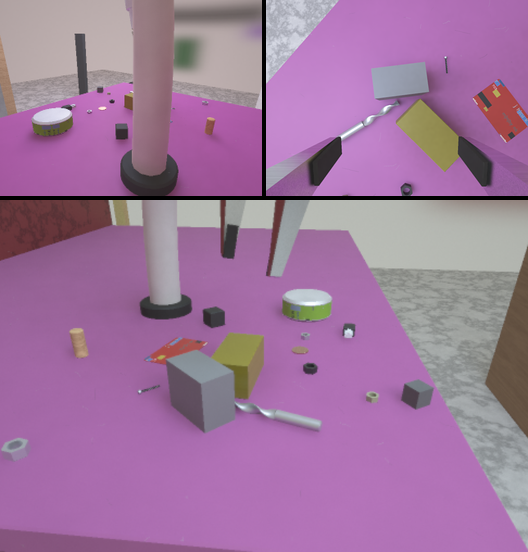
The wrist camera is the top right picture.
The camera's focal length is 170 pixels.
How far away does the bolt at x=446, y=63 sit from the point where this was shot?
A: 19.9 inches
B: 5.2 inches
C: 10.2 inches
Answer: C
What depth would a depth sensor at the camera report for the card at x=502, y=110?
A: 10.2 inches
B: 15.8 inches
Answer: A
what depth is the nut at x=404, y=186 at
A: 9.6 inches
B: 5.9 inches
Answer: A
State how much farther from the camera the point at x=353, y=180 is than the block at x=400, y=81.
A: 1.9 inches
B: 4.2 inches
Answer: A
